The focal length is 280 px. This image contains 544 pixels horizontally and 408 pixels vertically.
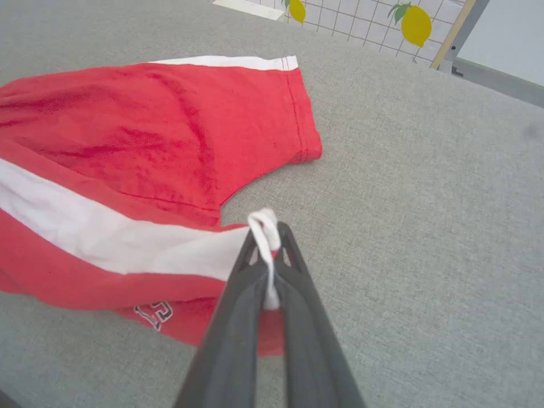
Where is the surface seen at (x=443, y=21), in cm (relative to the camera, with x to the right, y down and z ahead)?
(42.7, -45.4, 69.8)

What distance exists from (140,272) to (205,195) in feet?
0.267

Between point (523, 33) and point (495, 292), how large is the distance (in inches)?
36.64

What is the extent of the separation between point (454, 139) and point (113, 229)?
1.029 feet

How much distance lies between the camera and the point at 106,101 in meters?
0.258

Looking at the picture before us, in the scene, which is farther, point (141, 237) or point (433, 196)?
point (433, 196)

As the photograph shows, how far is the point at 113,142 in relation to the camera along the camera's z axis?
0.239m

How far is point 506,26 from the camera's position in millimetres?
764

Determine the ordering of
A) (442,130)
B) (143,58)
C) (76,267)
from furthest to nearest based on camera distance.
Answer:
(143,58), (442,130), (76,267)

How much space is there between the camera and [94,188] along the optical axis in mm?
196

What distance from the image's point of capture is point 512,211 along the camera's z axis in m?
0.243

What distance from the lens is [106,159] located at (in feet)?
0.771

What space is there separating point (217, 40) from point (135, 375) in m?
0.363

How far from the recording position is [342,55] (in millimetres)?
354

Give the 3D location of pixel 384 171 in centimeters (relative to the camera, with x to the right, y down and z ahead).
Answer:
(9.9, -2.8, 25.2)

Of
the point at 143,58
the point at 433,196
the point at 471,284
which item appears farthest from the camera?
the point at 143,58

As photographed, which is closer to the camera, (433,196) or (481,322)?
(481,322)

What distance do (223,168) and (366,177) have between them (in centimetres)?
12.4

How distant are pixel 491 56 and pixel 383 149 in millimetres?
881

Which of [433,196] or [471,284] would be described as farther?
[433,196]

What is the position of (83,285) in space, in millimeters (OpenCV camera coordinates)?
(-117, 51, 168)

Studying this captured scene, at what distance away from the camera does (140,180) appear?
0.225 metres

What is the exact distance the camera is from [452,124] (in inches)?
11.61
